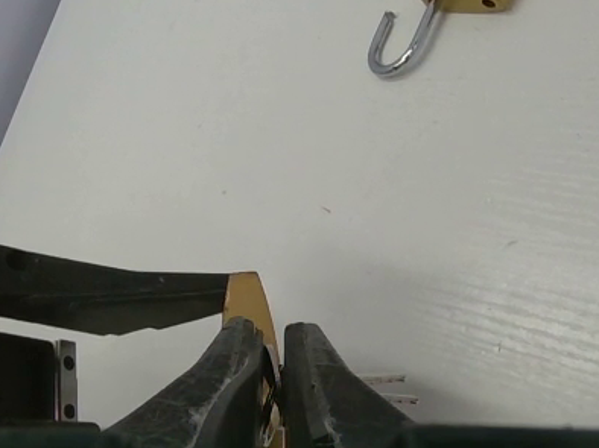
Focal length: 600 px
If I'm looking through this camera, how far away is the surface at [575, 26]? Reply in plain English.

The surface at [575, 26] sits about 0.280 meters away.

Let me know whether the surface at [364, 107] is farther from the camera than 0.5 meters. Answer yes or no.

no

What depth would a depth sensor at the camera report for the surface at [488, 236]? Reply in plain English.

It's 0.269 meters away.

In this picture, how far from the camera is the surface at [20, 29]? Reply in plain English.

It's about 0.719 meters away.

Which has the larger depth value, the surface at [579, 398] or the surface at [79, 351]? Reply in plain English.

The surface at [79, 351] is deeper.

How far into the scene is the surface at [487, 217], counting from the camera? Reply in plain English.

Approximately 0.273 meters.

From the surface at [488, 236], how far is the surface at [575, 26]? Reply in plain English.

I'd say 0.105 meters.

